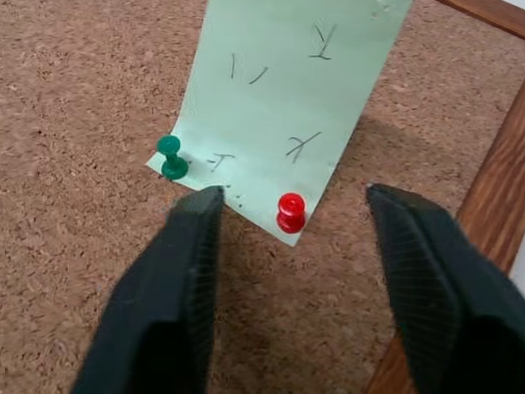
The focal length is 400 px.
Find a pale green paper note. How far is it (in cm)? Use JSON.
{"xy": [292, 91], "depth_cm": 11.3}
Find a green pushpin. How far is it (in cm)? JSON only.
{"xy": [172, 157], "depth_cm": 11.2}
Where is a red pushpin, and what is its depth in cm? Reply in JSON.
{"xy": [290, 212], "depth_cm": 10.2}
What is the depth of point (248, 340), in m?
0.094
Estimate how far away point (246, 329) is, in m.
0.095
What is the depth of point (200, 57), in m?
0.120
